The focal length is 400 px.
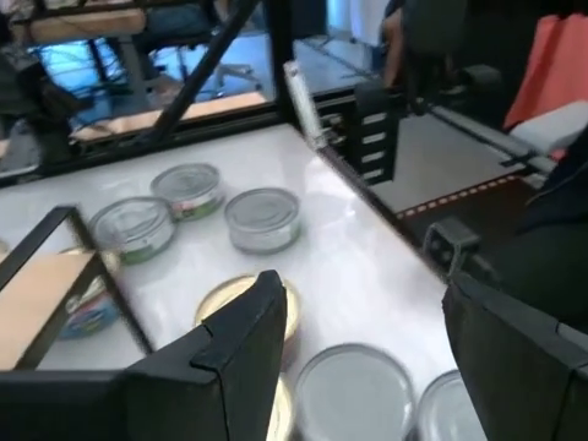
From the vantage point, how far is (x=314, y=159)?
2.020ft

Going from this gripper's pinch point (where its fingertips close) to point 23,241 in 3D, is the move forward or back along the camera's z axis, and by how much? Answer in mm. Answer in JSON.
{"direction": "forward", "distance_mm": 89}

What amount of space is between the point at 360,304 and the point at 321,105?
0.47 metres

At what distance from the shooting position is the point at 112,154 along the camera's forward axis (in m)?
0.64

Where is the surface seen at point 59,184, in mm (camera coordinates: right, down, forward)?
(-339, -52, 604)

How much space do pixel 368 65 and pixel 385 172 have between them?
2.81 meters

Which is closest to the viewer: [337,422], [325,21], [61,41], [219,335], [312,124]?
[219,335]

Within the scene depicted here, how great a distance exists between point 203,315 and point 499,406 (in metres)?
0.28

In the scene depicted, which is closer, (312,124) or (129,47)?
(312,124)

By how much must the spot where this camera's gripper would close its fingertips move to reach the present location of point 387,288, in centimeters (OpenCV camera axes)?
(7.6, 4.9, 28.8)

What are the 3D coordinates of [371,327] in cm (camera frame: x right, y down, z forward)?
(7.2, 9.8, 35.9)

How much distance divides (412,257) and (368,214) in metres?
0.09

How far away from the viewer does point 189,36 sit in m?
1.97

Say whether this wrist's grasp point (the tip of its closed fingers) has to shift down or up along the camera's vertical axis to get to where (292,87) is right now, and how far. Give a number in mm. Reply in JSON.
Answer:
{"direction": "up", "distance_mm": 240}

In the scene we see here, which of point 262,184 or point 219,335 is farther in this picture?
point 262,184

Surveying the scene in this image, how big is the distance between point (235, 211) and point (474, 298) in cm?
39.6

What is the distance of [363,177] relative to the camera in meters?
0.85

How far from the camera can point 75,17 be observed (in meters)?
1.62

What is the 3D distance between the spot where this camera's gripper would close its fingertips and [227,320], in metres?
0.04

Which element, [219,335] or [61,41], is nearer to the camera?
[219,335]

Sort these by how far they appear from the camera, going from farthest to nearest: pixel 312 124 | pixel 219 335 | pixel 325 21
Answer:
pixel 325 21 > pixel 312 124 > pixel 219 335

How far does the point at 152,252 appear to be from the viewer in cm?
45.5

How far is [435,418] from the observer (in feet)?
0.82

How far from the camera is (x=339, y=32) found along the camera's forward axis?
3.64 m

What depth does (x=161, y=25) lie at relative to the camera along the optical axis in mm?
1831

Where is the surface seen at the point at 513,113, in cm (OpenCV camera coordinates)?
(122.4, -59.8, 210.8)

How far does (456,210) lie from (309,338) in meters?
1.76
